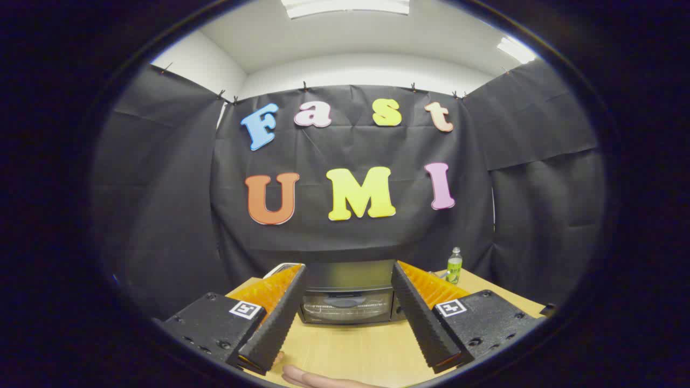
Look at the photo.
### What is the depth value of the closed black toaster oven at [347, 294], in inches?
About 14.9 in.

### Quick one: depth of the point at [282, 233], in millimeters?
About 833 mm.

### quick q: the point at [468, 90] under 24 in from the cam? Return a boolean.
False

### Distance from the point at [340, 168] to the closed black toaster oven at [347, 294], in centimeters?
About 74.5 cm.

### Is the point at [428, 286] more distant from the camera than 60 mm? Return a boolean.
True

